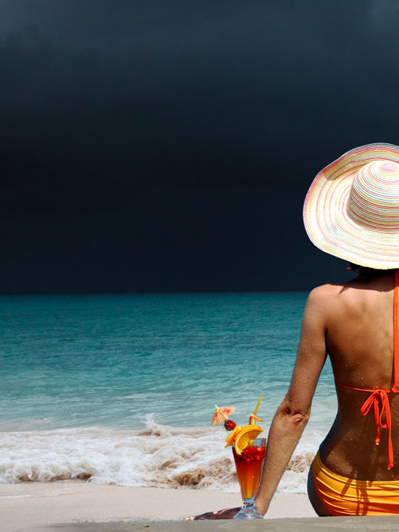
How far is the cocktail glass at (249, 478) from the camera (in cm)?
223.2
